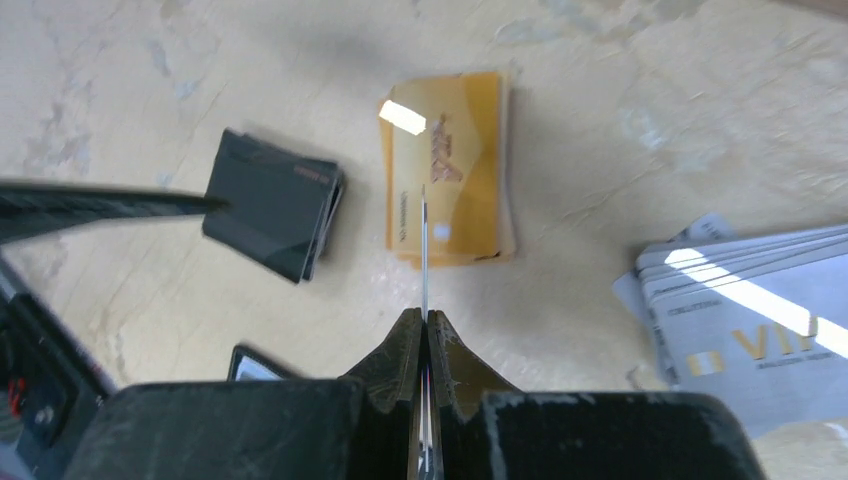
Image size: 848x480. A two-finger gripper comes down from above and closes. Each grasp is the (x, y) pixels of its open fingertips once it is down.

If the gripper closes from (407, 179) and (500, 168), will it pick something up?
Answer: No

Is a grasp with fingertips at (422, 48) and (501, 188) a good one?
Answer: No

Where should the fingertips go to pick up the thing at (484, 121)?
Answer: [[381, 181], [533, 166]]

